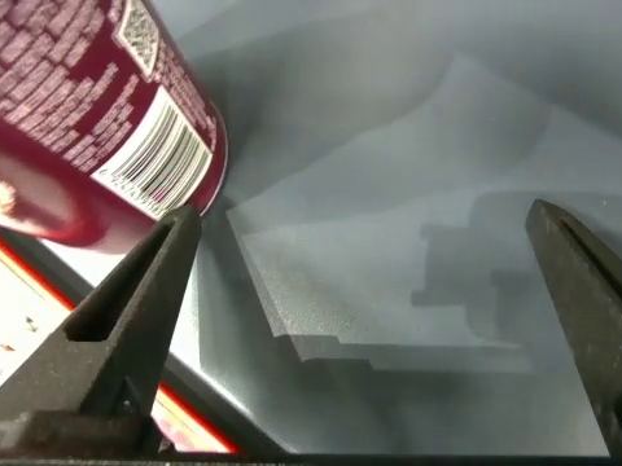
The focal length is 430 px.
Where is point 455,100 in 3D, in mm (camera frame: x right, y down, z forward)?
(48, -43, 137)

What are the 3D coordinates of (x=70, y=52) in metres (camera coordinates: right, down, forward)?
(-0.043, -0.033, 0.079)

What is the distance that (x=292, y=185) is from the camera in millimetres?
139

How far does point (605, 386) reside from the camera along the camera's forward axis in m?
0.09

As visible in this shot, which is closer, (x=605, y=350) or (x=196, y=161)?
(x=605, y=350)

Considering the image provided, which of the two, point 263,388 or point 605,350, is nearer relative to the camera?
point 605,350

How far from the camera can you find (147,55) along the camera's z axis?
9.6 centimetres

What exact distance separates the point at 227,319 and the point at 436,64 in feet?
0.36

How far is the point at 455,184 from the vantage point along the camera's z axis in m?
0.13

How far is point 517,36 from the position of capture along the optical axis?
0.14 metres

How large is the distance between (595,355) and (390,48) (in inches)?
4.37

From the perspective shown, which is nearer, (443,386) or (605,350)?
(605,350)

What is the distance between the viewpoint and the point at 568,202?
12.4 centimetres

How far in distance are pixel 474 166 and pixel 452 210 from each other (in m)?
0.02

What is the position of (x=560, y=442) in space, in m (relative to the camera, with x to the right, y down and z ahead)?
(0.072, 0.060, 0.119)

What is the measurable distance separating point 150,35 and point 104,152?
0.03m

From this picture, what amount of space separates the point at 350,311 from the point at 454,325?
32 millimetres

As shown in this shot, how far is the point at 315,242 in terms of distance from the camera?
0.14m

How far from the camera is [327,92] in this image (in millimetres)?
143

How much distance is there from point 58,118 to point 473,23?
130 mm

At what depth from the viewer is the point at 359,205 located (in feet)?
0.44
